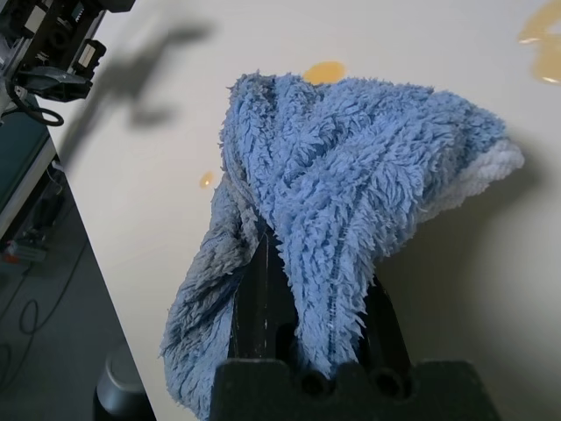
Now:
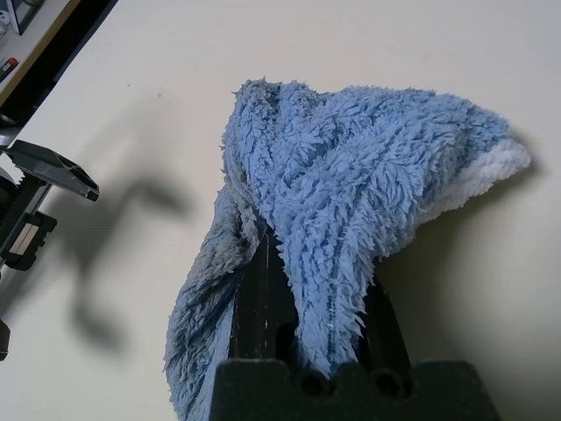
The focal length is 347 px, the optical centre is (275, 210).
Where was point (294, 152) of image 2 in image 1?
moved
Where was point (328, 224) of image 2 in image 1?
moved
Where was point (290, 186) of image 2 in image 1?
moved
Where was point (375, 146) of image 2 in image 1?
moved
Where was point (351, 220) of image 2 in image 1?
moved
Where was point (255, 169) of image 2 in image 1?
moved
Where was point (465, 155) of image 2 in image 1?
on the gripper
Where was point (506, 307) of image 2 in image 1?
[364, 25]
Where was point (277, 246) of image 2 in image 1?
on the gripper
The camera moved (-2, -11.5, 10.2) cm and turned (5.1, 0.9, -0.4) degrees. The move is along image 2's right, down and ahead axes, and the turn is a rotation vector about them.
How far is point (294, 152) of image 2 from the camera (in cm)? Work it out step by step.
Match in image 1: it moved, so can't triangulate
Depth ≈ 10.2 cm
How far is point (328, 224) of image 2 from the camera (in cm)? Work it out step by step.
Match in image 1: it moved, so can't triangulate
Depth ≈ 8.5 cm
